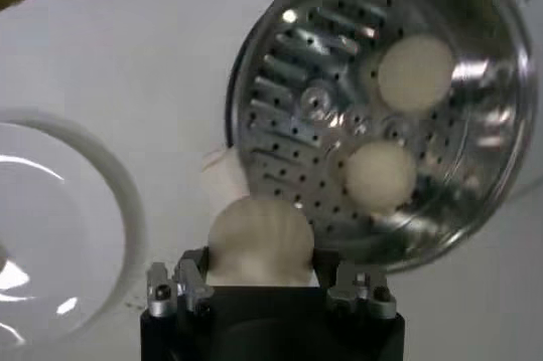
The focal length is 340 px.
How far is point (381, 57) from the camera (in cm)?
36.4
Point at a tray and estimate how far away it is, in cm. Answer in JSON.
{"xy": [322, 102], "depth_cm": 36.3}
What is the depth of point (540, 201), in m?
0.609
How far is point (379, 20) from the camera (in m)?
0.356
